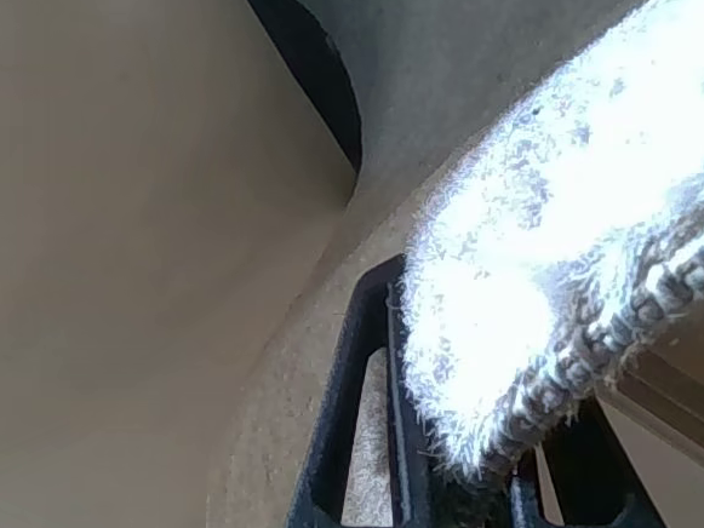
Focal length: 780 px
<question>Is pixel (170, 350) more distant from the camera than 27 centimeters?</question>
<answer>yes</answer>
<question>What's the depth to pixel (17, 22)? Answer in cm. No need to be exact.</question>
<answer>approximately 28 centimeters</answer>
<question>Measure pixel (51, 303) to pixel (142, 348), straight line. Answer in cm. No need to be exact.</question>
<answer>approximately 7 centimeters</answer>
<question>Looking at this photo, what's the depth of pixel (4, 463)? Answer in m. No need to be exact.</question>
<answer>approximately 0.38 meters</answer>
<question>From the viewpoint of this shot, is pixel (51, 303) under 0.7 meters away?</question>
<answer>yes</answer>
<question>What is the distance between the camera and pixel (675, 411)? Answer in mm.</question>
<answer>approximately 734 millimeters</answer>
